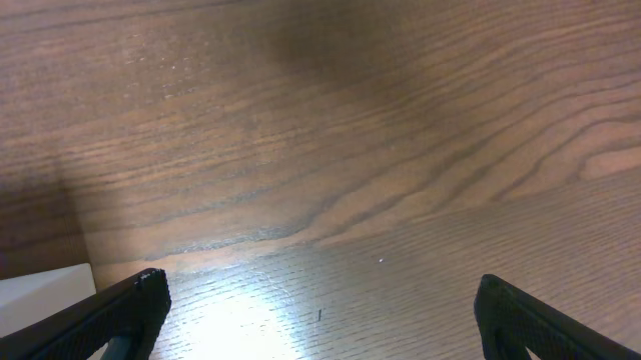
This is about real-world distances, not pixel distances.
A straight line from the spot at 242,141 to the spot at 309,202 would be 6.7 cm long.
The depth of the spot at 95,117 is 22.9 cm.
The segment joining the spot at 551,232 and the spot at 95,117 has a length of 36.1 cm.
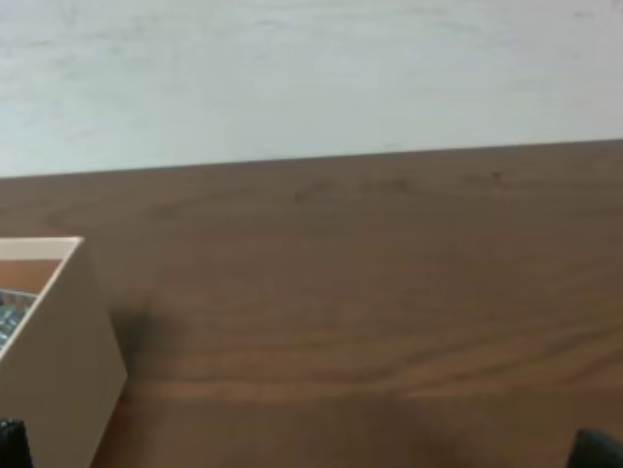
A straight line from the spot at 323,39 to the spot at 482,178 would be 20.6 cm long.
The depth of the spot at 482,178 is 56.2 cm.
The segment joining the spot at 206,18 and the spot at 140,334 has a length of 31.6 cm.
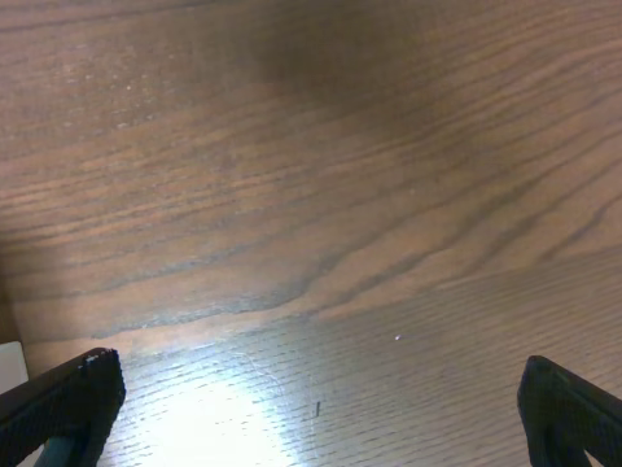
A straight line from the spot at 382,105 to the spot at 99,147 would be 16.2 cm long.
The depth of the spot at 382,105 is 24.4 cm.
The segment joining the spot at 385,228 and the spot at 39,193 has a length of 19.5 cm.
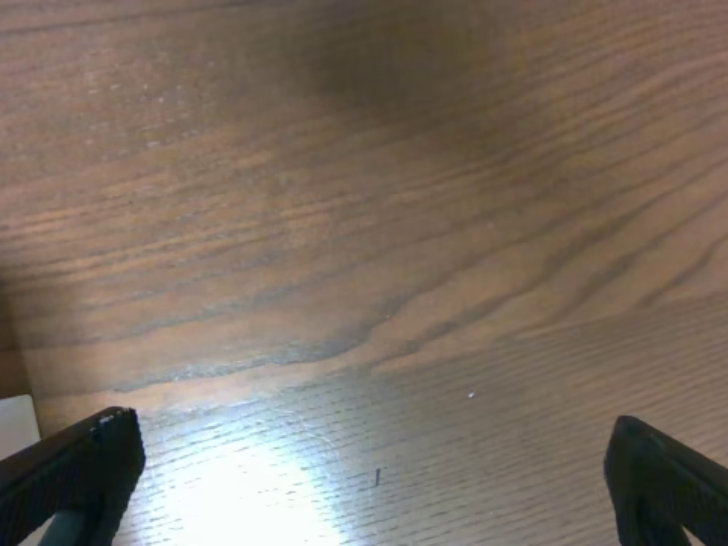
A straight line from the spot at 713,489 to the spot at 502,310 would be 18.6 cm long.
The depth of the spot at 678,278 is 25.8 cm.
The segment joining the spot at 15,498 and the spot at 93,352 has a length of 18.8 cm.
